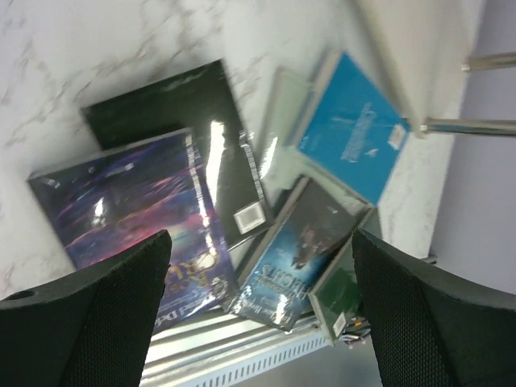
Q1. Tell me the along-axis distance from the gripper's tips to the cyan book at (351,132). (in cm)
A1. 27.9 cm

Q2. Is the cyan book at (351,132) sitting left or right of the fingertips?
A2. right

